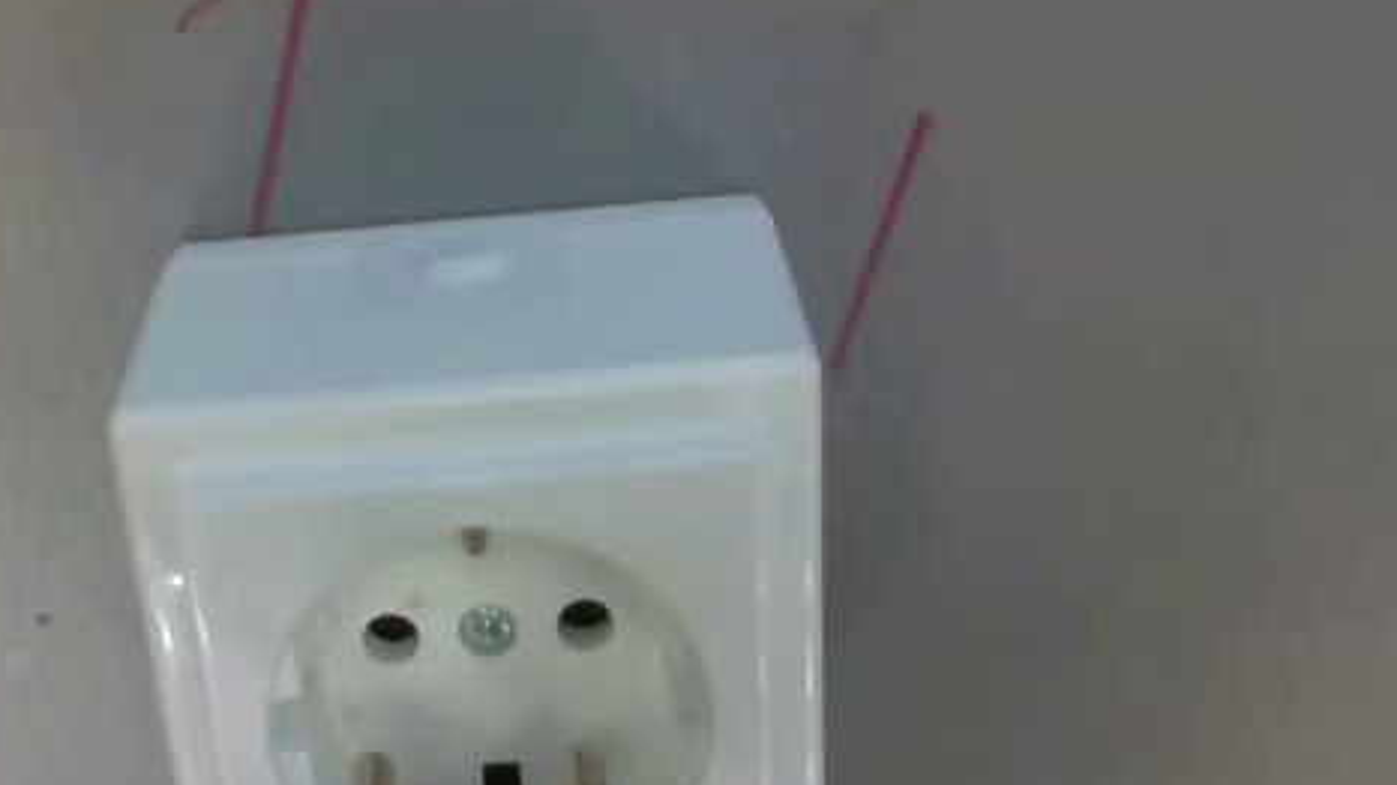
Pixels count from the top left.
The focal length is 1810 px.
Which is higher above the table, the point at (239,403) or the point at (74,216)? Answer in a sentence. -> It's the point at (239,403).
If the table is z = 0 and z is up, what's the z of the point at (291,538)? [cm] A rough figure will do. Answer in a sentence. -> Its height is 5 cm.
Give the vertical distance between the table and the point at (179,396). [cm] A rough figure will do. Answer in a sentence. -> It's 4 cm up.
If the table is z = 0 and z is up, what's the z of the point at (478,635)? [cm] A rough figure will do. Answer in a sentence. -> It's 3 cm up.
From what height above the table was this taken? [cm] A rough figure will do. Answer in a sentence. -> It's 19 cm up.
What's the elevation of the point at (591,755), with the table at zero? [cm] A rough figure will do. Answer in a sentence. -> It's 4 cm up.
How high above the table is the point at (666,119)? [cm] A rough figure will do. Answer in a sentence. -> It's 0 cm up.
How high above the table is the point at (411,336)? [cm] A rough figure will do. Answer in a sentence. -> It's 4 cm up.
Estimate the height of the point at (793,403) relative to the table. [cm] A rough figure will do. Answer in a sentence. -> Its height is 5 cm.
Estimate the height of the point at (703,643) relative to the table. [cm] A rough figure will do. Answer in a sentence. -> Its height is 5 cm.
